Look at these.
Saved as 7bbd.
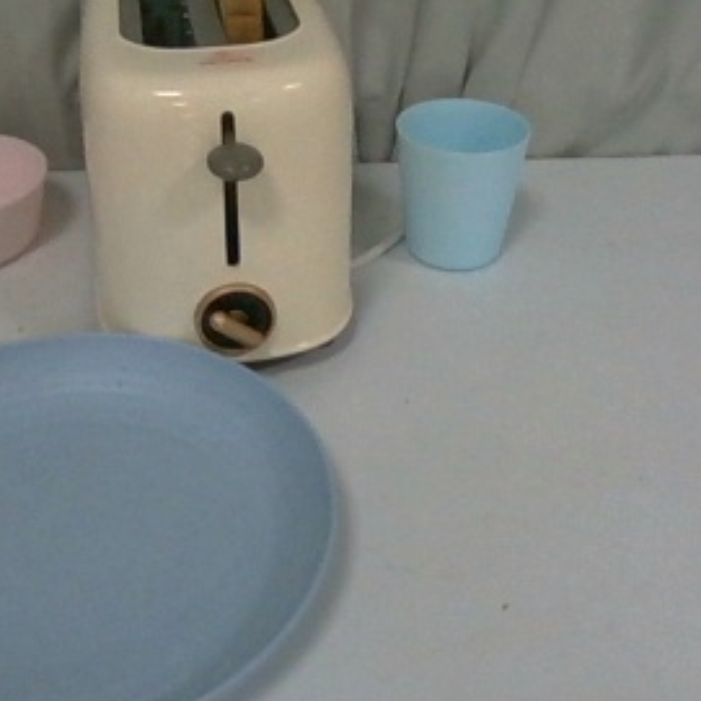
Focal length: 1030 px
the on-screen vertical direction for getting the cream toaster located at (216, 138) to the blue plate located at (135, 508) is down
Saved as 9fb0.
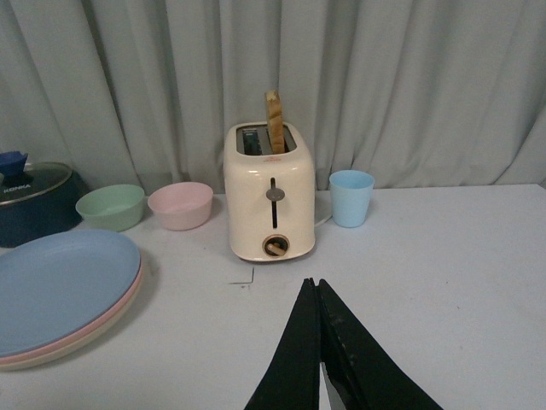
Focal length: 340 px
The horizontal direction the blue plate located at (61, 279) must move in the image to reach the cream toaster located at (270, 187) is right.
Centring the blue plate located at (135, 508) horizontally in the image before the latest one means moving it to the right.
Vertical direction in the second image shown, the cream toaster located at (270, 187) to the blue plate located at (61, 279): down.
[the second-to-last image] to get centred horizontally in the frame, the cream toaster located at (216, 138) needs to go right.
